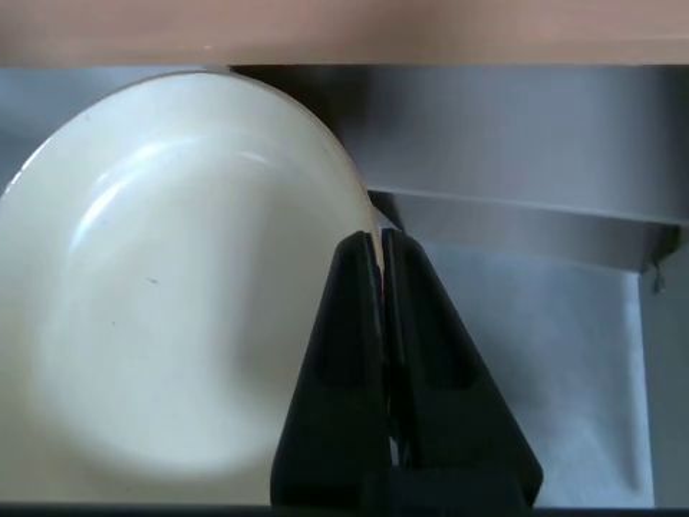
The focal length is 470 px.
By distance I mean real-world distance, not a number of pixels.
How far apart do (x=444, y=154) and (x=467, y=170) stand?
0.036 m

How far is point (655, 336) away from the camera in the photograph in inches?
25.62

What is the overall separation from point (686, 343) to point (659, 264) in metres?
0.143

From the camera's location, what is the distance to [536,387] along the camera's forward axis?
859 millimetres

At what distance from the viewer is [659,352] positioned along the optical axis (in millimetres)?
632

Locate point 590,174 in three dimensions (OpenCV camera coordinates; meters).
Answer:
(0.268, -0.092, 0.511)

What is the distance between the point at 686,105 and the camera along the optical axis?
18.81 inches

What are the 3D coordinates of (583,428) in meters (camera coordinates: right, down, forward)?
(0.417, 0.297, 0.819)

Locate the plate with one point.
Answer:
[158, 287]

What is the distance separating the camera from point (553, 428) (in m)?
0.836

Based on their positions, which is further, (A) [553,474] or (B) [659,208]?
(A) [553,474]

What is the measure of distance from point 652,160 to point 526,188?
5.00 inches

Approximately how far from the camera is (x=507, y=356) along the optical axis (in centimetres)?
88.4

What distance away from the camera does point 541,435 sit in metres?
0.845

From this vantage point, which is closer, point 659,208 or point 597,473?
point 659,208

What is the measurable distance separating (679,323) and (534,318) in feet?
1.054

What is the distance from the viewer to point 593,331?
2.762 ft

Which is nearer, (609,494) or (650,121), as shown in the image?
(650,121)
